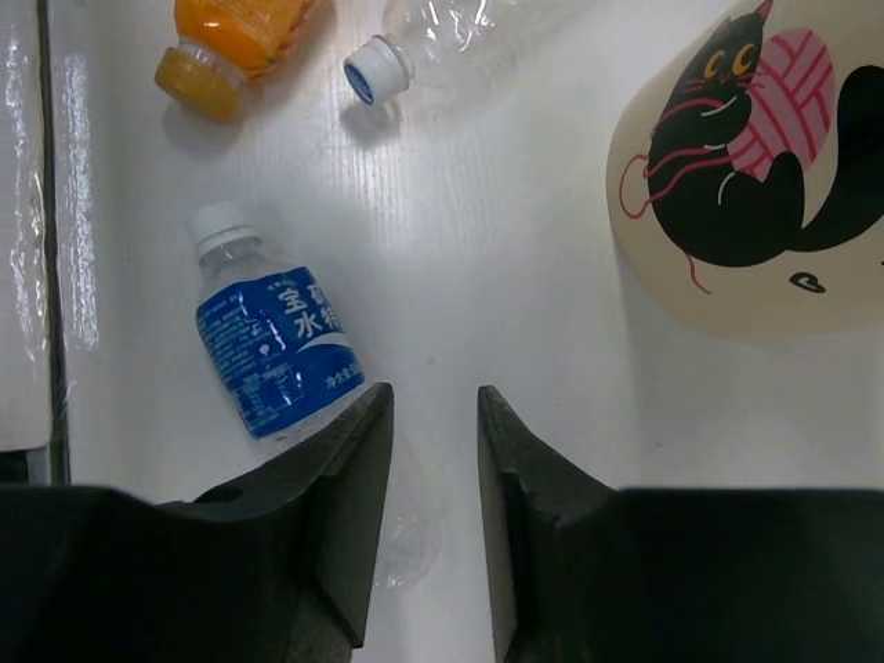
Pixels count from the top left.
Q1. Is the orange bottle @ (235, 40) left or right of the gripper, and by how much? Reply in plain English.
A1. The lateral shift required before the jaws line up with the orange bottle @ (235, 40) is 4.3 inches left.

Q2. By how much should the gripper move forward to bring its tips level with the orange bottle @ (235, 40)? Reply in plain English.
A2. Measured along the approach axis, the fingertips are short of the orange bottle @ (235, 40) by 8.3 inches.

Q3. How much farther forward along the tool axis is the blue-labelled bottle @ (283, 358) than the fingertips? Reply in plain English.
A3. The approach depth from the fingertips to the blue-labelled bottle @ (283, 358) is about 2.7 inches.

